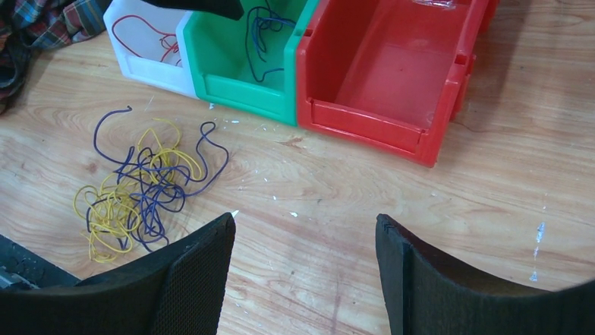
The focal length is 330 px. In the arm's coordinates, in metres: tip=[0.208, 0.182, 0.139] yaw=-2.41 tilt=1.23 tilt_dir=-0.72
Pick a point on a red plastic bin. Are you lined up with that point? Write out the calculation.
Red plastic bin: at (385, 49)
Going straight down, the gripper lands at: (359, 256)
Offset right in the image: about 0.033 m
Offset up in the image: about 0.192 m
Image right, in the arm's axes = (cos(yaw), sin(yaw)) = (cos(-2.41), sin(-2.41)) = (-0.744, -0.668)
Image up, in the arm's axes = (-sin(yaw), cos(yaw)) = (0.668, -0.744)
Move = offset right * image right + offset up * image up = 0.033 * (-0.744, -0.668) + 0.192 * (0.668, -0.744) = (0.104, -0.165) m
Goal = tip + move = (0.208, 0.182) + (0.104, -0.165) = (0.312, 0.017) m
Length of the move = sqrt(0.104^2 + (-0.165)^2) = 0.195 m
Lined up (within 0.02 m)? 0.195 >= 0.02, so no
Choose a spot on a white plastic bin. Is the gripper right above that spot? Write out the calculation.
White plastic bin: at (166, 75)
Going straight down, the gripper lands at: (359, 256)
Offset right in the image: about -0.190 m
Offset up in the image: about 0.187 m
Image right, in the arm's axes = (cos(yaw), sin(yaw)) = (cos(-2.41), sin(-2.41)) = (-0.744, -0.668)
Image up, in the arm's axes = (-sin(yaw), cos(yaw)) = (0.668, -0.744)
Move = offset right * image right + offset up * image up = -0.190 * (-0.744, -0.668) + 0.187 * (0.668, -0.744) = (0.266, -0.012) m
Goal = tip + move = (0.208, 0.182) + (0.266, -0.012) = (0.474, 0.170) m
Length of the move = sqrt(0.266^2 + (-0.012)^2) = 0.266 m
Lined up (within 0.02 m)? 0.266 >= 0.02, so no
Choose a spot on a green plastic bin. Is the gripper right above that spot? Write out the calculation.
Green plastic bin: at (226, 86)
Going straight down, the gripper lands at: (359, 256)
Offset right in the image: about -0.112 m
Offset up in the image: about 0.154 m
Image right, in the arm's axes = (cos(yaw), sin(yaw)) = (cos(-2.41), sin(-2.41)) = (-0.744, -0.668)
Image up, in the arm's axes = (-sin(yaw), cos(yaw)) = (0.668, -0.744)
Move = offset right * image right + offset up * image up = -0.112 * (-0.744, -0.668) + 0.154 * (0.668, -0.744) = (0.186, -0.040) m
Goal = tip + move = (0.208, 0.182) + (0.186, -0.040) = (0.394, 0.142) m
Length of the move = sqrt(0.186^2 + (-0.040)^2) = 0.190 m
Lined up (within 0.02 m)? 0.190 >= 0.02, so no
